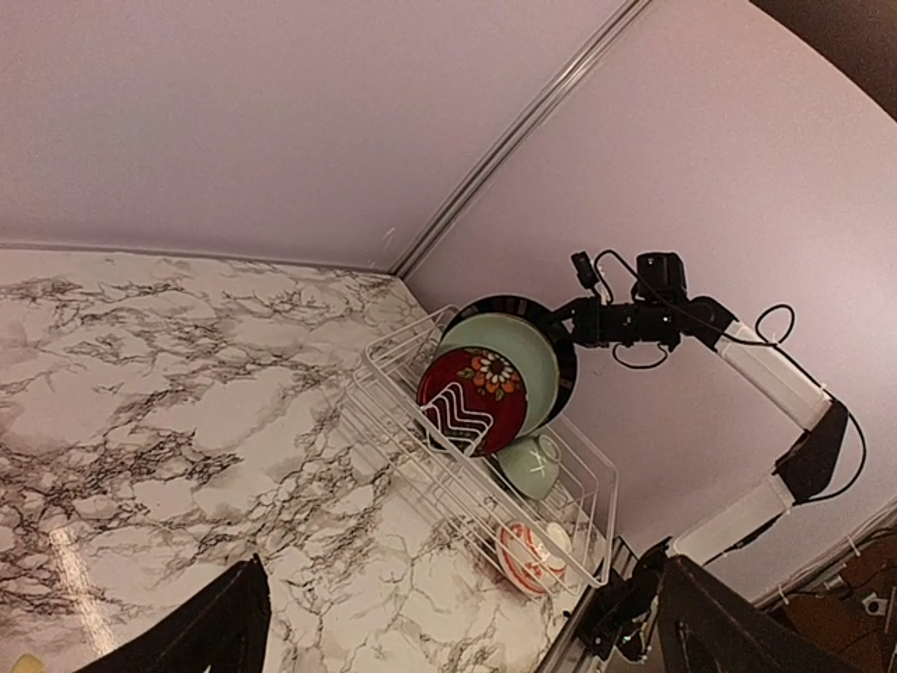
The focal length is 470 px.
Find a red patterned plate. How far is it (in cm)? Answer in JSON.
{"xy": [491, 386], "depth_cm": 66.9}
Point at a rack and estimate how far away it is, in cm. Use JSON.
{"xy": [468, 491], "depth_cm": 64.9}
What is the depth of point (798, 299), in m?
0.66
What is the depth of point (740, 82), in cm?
67.1
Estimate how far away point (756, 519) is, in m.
0.51
